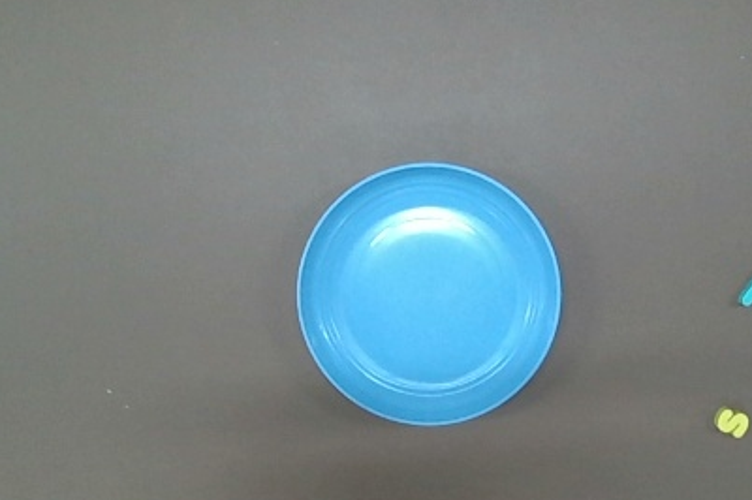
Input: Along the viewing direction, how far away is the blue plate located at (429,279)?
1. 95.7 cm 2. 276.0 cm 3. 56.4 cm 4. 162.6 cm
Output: 3
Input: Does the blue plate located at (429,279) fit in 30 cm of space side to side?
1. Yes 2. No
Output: 1
